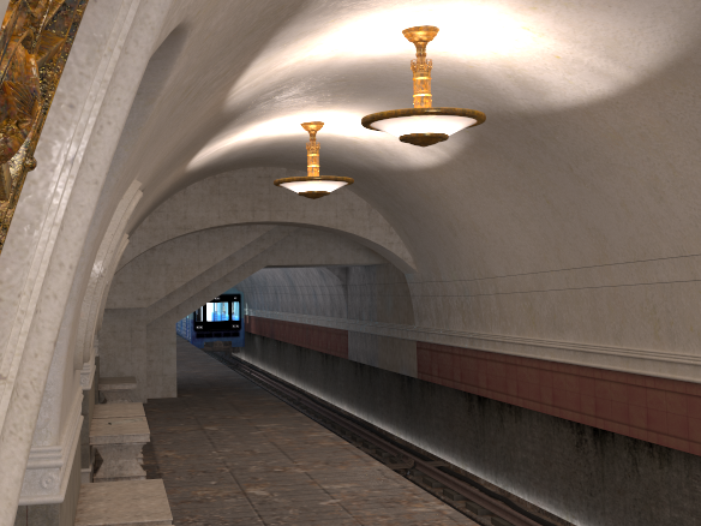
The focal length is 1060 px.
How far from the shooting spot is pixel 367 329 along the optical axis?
75.1 feet

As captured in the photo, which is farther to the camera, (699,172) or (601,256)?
(601,256)

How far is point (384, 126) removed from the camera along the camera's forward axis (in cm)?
843

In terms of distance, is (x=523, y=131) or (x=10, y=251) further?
(x=523, y=131)

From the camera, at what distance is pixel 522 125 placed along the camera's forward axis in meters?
10.8

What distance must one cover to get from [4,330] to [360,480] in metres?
9.89

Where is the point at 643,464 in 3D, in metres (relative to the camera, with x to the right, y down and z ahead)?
(3.08, 2.10, 11.35)

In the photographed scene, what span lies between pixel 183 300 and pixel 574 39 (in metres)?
12.2

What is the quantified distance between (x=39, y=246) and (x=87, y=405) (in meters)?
9.97

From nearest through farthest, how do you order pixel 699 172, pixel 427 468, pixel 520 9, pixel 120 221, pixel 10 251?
pixel 10 251 → pixel 120 221 → pixel 520 9 → pixel 699 172 → pixel 427 468

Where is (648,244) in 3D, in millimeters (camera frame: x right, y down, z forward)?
(2906, -185, 10412)

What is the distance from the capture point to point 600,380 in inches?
475

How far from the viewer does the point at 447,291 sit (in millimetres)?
17190

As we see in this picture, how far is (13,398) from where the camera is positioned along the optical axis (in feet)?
3.98

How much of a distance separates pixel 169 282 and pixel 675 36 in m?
12.3

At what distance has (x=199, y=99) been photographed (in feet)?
23.0

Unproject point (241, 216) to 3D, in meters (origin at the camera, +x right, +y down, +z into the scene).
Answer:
(-1.82, -0.78, 17.80)

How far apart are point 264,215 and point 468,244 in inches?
161

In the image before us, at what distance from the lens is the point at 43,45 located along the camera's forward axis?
104 cm

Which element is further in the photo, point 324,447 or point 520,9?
point 324,447

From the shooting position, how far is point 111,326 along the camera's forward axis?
62.0 feet

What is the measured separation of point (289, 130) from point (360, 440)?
8752 millimetres

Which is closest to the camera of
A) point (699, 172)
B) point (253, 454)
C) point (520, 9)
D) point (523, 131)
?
point (520, 9)
